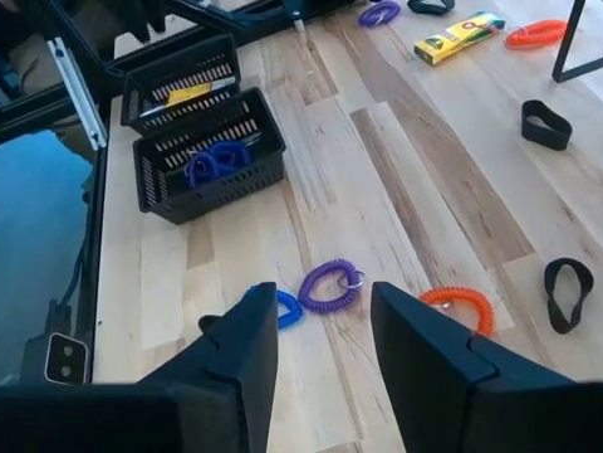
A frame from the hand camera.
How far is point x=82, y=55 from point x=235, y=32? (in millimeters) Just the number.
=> 220
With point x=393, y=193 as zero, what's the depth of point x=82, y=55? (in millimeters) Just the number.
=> 165
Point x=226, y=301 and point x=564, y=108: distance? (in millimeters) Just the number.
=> 376
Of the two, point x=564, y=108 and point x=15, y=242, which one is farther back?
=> point x=15, y=242
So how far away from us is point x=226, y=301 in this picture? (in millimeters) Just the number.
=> 379
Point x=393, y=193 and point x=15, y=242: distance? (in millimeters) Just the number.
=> 1974
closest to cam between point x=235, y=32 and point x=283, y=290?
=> point x=283, y=290
